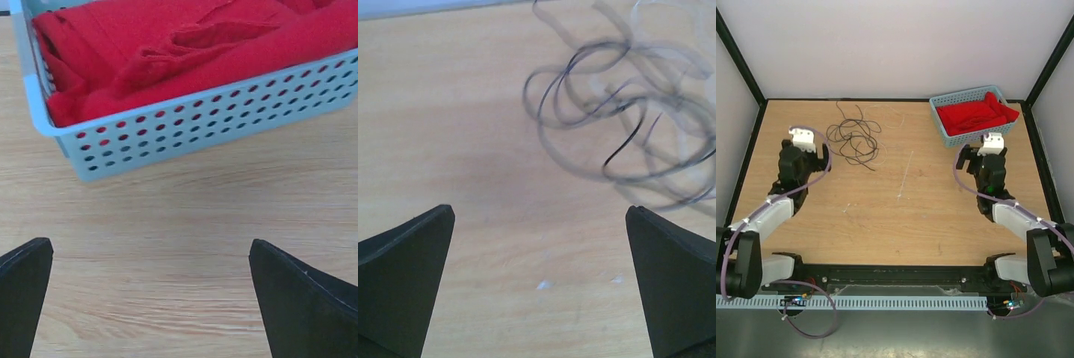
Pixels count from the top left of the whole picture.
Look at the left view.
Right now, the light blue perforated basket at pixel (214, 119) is 172 mm from the gripper tips.
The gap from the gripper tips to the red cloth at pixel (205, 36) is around 181 mm.
